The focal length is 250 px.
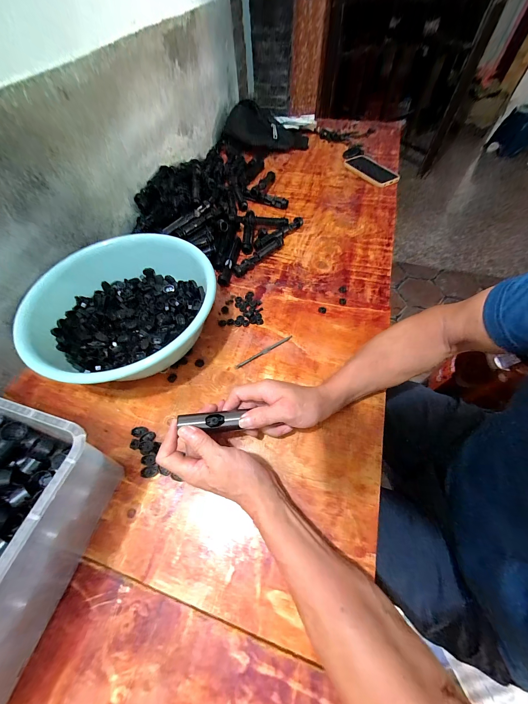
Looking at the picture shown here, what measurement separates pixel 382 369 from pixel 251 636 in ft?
1.12

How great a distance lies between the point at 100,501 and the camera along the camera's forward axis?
323mm

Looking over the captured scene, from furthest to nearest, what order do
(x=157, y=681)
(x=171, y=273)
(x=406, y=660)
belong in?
1. (x=171, y=273)
2. (x=157, y=681)
3. (x=406, y=660)

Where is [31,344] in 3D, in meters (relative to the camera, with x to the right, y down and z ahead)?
(-0.341, -0.011, 0.361)

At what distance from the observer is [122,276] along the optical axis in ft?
1.65

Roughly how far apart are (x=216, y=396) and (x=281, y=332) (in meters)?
0.17

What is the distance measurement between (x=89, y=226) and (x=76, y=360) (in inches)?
11.56

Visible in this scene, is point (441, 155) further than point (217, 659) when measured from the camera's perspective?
Yes

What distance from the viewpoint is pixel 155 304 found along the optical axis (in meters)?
0.48

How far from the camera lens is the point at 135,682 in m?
0.25

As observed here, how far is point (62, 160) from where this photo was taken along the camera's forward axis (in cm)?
42.7

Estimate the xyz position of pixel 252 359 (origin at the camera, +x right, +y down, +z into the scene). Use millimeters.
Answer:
(-21, 14, 429)

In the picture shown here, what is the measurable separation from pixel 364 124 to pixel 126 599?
1.39 metres

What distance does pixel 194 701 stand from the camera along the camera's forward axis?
239 mm

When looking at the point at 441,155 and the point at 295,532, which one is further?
the point at 441,155

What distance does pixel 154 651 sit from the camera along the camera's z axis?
25.7 cm

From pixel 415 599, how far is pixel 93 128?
917mm

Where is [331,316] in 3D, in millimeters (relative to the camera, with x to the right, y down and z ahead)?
(129, -69, 475)

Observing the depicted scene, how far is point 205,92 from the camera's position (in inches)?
29.77

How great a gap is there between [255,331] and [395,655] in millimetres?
410

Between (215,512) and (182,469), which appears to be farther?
(215,512)

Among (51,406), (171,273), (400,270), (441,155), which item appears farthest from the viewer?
(441,155)

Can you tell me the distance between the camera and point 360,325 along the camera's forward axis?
1.509ft
